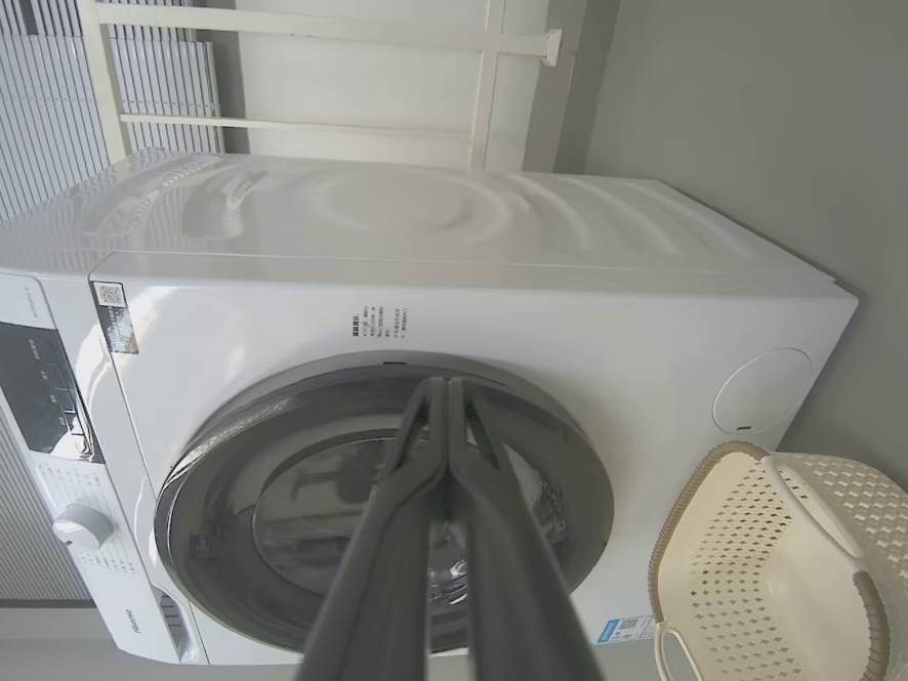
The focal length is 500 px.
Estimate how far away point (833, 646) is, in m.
0.497
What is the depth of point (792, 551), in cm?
55.3
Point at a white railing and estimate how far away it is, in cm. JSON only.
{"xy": [487, 39], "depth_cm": 115.9}
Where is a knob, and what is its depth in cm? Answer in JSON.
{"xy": [81, 528], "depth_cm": 52.8}
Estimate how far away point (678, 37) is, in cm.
81.4
